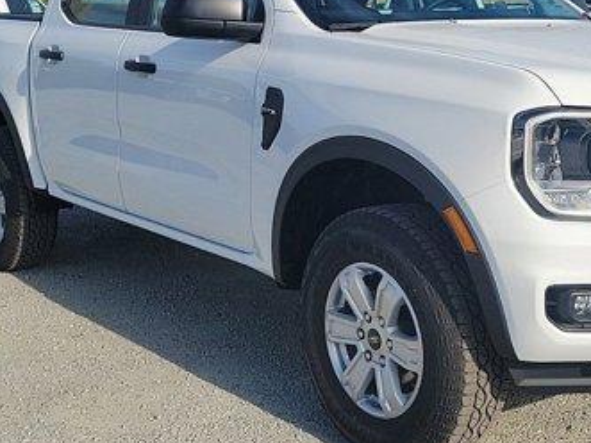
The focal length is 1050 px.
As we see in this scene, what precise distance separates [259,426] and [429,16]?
5.64 feet

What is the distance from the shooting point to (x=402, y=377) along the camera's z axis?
11.5ft

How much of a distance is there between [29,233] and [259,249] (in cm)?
232

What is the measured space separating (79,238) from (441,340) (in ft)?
14.0

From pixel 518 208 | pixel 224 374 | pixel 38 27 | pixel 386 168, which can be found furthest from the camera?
pixel 38 27

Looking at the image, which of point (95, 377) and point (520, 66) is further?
point (95, 377)

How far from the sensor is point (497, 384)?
10.8ft

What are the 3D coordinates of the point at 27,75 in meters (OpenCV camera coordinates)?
(-1.42, -0.78, 5.69)

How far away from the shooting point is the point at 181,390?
4317 millimetres

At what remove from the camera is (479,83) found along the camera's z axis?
10.2ft

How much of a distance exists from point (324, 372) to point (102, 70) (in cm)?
200

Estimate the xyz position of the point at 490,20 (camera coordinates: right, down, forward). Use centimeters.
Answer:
(80, -83, 422)

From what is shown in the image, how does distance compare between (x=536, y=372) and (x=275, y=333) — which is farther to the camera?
(x=275, y=333)

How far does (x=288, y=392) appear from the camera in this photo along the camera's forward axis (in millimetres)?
4252

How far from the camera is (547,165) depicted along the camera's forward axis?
3.00 m

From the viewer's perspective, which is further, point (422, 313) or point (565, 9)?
point (565, 9)

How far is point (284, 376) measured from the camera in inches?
175

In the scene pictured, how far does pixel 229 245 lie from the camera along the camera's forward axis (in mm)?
4283

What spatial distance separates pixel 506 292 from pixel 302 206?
1.12m

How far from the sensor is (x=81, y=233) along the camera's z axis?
283 inches

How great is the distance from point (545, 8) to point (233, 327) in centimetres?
210

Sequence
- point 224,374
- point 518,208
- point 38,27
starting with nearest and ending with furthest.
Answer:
point 518,208, point 224,374, point 38,27

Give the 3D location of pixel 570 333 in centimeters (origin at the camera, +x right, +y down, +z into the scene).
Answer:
(80, 33, 300)
